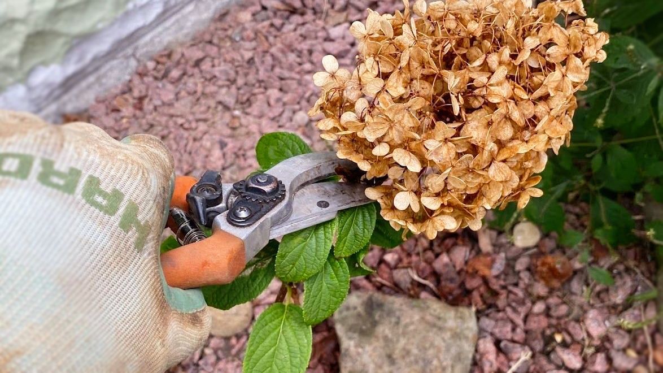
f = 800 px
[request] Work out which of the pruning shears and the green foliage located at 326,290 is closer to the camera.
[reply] pruning shears
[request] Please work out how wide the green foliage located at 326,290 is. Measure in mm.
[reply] 26
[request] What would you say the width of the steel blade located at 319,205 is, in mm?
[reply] 23
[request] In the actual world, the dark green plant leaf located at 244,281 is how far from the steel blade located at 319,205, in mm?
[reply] 84
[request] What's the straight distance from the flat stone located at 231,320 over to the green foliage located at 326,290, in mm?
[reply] 218
